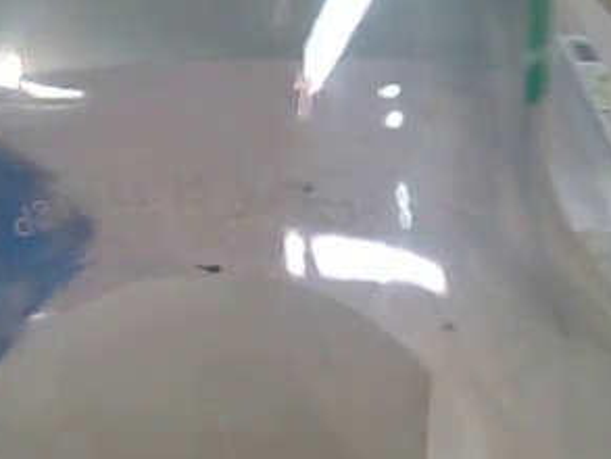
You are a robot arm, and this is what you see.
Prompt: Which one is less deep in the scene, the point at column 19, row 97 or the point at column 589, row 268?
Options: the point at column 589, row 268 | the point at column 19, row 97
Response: the point at column 19, row 97

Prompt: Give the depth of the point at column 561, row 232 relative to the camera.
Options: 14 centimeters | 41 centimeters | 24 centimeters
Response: 41 centimeters

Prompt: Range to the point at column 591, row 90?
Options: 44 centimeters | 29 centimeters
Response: 44 centimeters

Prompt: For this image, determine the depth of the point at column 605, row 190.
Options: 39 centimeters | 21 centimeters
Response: 39 centimeters

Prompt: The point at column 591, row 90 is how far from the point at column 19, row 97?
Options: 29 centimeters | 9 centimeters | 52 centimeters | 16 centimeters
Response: 29 centimeters

